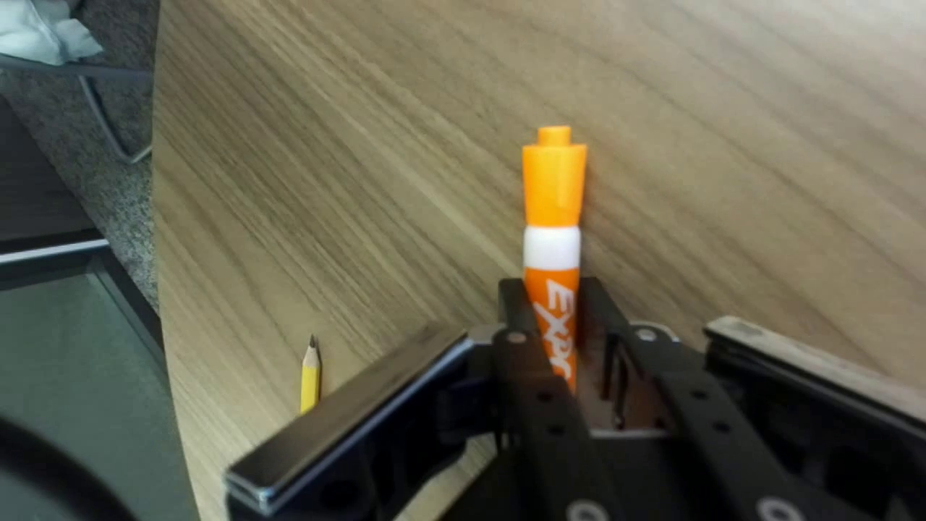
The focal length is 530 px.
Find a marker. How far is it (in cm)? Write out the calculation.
Pixel: (554, 158)
Endpoints: (524, 259), (579, 259)
Span in pixels = 579 - 524 = 55 px
Physical span ≈ 1.7 cm
Distance from the camera = focal length · physical span / span in pixels = 530 · 1.7 / 55 = 16.4 cm
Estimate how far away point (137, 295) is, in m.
1.812
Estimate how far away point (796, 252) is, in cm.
14.4
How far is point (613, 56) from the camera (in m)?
0.156
